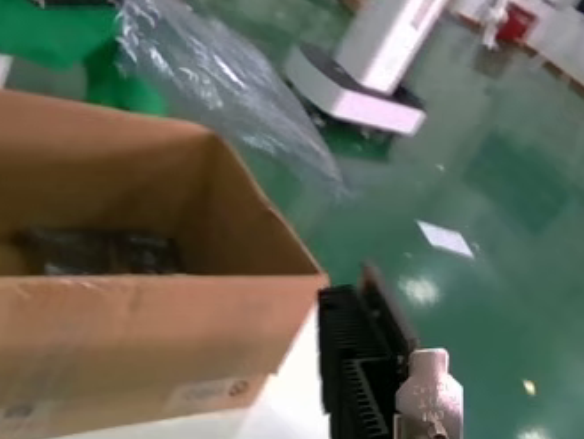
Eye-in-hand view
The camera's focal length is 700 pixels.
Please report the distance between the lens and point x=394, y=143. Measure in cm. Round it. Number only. 380
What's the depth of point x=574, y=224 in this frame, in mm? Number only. 4025
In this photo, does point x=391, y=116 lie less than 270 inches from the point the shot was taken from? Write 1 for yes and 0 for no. 1
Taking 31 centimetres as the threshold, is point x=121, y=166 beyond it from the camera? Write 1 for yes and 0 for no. 1
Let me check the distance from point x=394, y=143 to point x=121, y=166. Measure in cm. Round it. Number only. 319
